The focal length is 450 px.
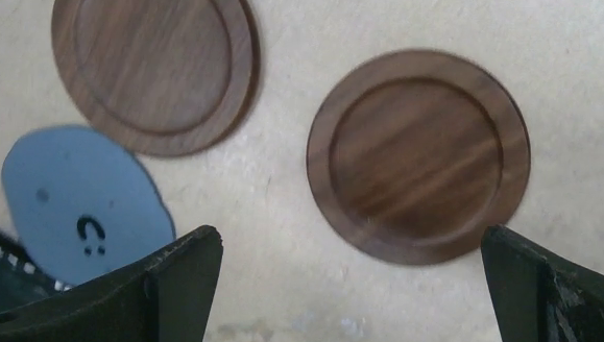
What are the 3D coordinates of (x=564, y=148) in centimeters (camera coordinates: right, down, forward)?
(10.4, -0.9, 16.9)

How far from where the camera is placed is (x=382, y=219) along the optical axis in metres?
0.191

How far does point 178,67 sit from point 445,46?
108 mm

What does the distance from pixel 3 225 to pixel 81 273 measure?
48 mm

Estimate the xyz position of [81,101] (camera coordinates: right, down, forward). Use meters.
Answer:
(-0.094, -0.030, 0.209)

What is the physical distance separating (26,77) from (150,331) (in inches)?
6.64

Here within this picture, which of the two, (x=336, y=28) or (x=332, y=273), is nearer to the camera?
(x=336, y=28)

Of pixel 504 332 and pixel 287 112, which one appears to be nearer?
pixel 504 332

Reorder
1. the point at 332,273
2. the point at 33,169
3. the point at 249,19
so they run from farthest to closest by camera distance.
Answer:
the point at 33,169 > the point at 332,273 > the point at 249,19

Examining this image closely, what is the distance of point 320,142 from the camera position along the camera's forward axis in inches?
7.45

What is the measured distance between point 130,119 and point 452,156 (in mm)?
138

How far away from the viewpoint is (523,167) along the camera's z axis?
0.170 metres

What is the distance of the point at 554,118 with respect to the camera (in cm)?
16.7

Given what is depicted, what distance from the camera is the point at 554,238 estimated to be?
0.178 m

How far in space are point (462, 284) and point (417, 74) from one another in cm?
9.4

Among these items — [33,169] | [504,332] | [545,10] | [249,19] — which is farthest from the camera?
[33,169]

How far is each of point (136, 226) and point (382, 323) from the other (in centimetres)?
12.5

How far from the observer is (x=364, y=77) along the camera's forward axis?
0.590 ft

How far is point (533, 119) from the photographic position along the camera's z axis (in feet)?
0.555

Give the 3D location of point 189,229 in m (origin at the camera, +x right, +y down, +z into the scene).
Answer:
(-0.052, 0.028, 0.220)

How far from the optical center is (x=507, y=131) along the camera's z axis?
168 millimetres

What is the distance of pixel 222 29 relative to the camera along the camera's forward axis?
0.186m

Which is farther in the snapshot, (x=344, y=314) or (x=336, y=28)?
(x=344, y=314)
